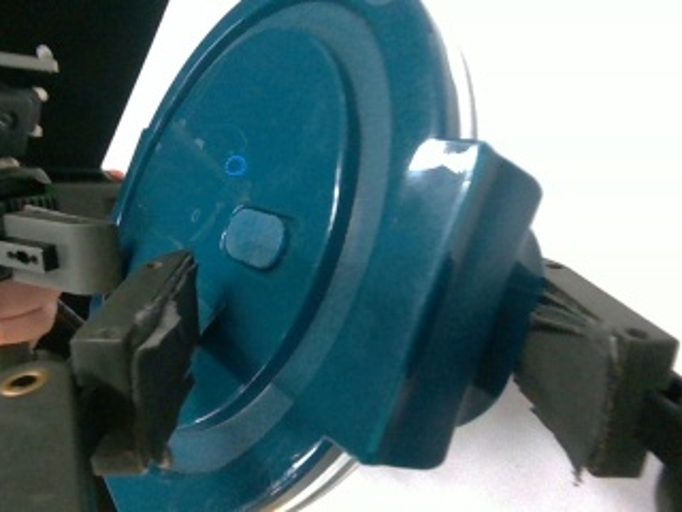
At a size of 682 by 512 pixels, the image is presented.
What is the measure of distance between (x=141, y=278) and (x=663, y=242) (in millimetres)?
115

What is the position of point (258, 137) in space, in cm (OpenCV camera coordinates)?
(-2.0, -2.9, 11.1)

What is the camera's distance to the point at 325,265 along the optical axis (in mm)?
73

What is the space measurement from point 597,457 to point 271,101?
9.5 centimetres

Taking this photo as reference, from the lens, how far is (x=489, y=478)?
12.4 cm

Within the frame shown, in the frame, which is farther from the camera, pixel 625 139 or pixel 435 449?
pixel 625 139

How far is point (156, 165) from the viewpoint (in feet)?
0.510

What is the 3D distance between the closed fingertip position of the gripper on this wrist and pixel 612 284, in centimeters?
6.5

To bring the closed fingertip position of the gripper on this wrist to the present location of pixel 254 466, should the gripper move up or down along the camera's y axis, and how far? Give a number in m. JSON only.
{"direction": "down", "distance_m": 0.032}

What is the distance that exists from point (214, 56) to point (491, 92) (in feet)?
0.294

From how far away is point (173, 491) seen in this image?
0.092m

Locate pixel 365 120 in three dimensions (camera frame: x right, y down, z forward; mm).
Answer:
(4, -22, 76)

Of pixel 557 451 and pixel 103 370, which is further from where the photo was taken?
pixel 557 451

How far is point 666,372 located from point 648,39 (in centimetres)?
10.2

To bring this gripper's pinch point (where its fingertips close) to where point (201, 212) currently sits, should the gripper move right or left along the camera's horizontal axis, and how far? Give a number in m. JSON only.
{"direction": "left", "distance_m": 0.038}

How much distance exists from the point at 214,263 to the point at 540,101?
4.22 inches

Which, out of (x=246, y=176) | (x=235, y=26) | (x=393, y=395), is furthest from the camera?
(x=235, y=26)

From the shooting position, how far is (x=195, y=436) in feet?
0.286

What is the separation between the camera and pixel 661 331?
0.066 metres

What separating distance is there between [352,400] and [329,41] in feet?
0.230

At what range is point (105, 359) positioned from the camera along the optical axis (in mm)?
61

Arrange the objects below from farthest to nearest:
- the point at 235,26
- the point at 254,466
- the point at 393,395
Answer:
the point at 235,26 > the point at 254,466 > the point at 393,395

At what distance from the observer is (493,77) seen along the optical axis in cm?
15.6

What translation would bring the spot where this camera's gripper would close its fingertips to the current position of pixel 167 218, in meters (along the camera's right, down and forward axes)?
(-0.053, -0.018, 0.024)

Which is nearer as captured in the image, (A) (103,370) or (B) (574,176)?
(A) (103,370)

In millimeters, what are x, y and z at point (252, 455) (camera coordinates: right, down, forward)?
(-17, 37, 86)

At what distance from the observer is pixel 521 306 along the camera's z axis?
0.244ft
